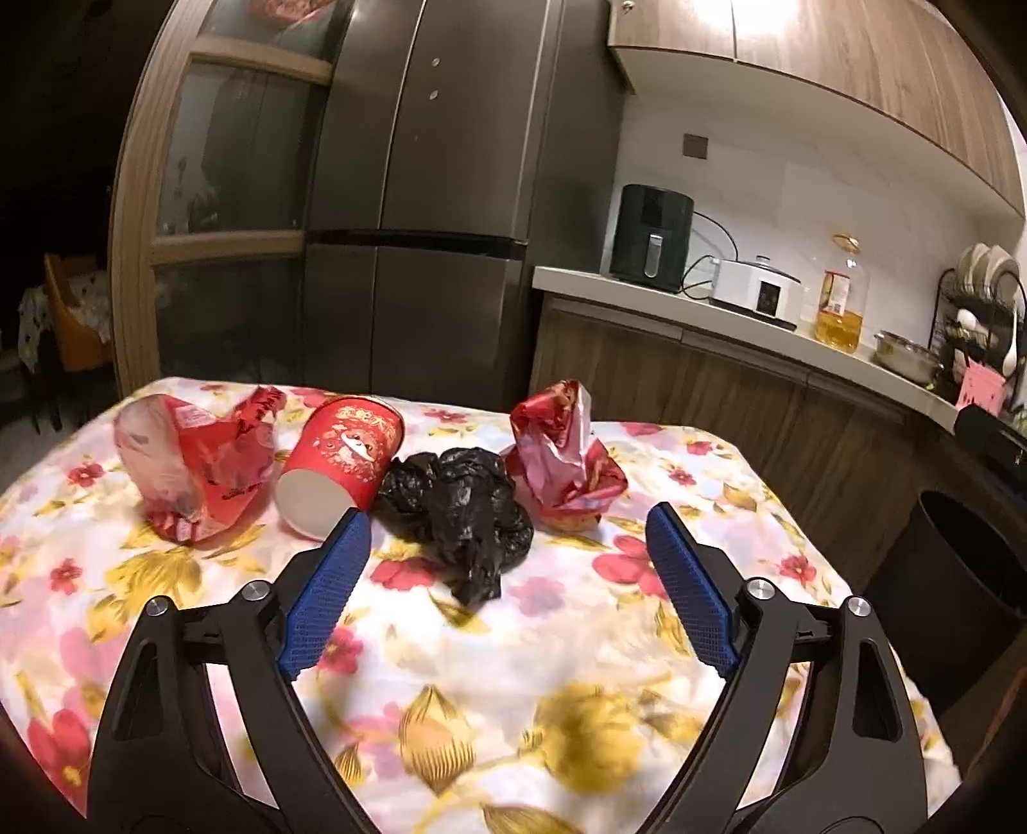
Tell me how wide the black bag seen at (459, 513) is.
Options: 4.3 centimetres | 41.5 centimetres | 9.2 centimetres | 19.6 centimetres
9.2 centimetres
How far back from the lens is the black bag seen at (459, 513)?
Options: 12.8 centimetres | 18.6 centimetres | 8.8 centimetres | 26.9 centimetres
18.6 centimetres
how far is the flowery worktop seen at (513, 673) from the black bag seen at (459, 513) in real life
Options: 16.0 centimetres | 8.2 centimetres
8.2 centimetres
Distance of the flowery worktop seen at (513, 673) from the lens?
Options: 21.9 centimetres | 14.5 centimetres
14.5 centimetres
